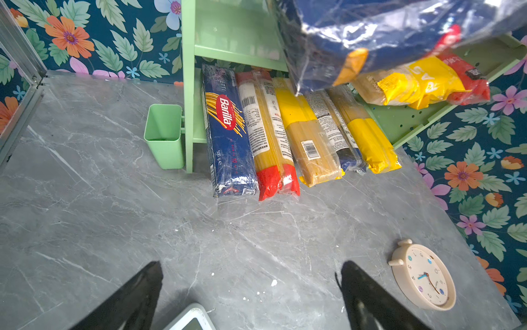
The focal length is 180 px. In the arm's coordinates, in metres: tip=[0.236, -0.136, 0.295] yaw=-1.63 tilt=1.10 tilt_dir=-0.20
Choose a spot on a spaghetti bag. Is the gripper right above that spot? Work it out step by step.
Spaghetti bag: at (233, 173)
Spot straight below the gripper: (208, 298)
Offset right in the image ≈ 0.005 m
Offset up in the image ≈ 0.134 m
Image right, in the arm's axes = (cos(yaw), sin(yaw)) = (cos(-1.63), sin(-1.63)) = (-0.059, -0.998)
Image up, in the arm's axes = (-sin(yaw), cos(yaw)) = (0.998, -0.059)
Move = offset right · image right + offset up · image up = 0.005 · (-0.059, -0.998) + 0.134 · (0.998, -0.059) = (0.133, -0.013) m
Target = tip + move = (0.236, -0.136) + (0.133, -0.013) = (0.369, -0.149) m
Distance to move = √(0.133² + (-0.013)²) = 0.134 m
Lined up (within 0.02 m)? 0.134 ≥ 0.02, so no
